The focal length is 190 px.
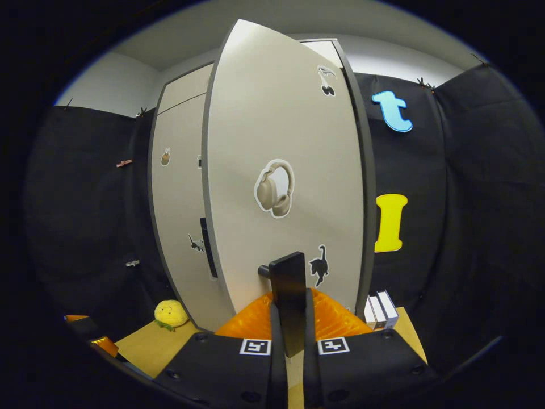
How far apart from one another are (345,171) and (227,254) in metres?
0.199

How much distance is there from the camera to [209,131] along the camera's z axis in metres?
0.127

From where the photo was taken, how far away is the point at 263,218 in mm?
160

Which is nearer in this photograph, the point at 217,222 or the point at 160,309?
the point at 217,222

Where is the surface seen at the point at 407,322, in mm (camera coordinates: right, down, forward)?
(553, 572, 449)

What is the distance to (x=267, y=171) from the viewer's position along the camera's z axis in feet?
0.529

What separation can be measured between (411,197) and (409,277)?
503mm

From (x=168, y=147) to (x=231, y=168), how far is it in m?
0.352

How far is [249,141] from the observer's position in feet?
0.489

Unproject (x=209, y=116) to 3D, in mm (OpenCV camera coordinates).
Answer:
(-53, -80, 126)

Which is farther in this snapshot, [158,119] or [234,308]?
[158,119]

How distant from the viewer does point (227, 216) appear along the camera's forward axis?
5.54 inches

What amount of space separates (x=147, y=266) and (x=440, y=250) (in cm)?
169.2

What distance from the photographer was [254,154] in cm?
15.3

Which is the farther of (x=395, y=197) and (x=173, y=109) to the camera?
(x=395, y=197)

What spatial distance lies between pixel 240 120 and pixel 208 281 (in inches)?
16.38

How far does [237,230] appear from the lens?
0.145 meters

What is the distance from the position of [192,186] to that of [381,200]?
29.52 inches

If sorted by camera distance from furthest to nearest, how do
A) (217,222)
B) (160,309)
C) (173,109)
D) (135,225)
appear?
(135,225), (160,309), (173,109), (217,222)

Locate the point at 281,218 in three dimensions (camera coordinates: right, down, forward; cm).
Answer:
(0.9, 1.6, 17.2)

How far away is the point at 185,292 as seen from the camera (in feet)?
1.445

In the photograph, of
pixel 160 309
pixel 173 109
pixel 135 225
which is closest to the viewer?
pixel 173 109

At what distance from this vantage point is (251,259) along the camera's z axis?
15.1 centimetres
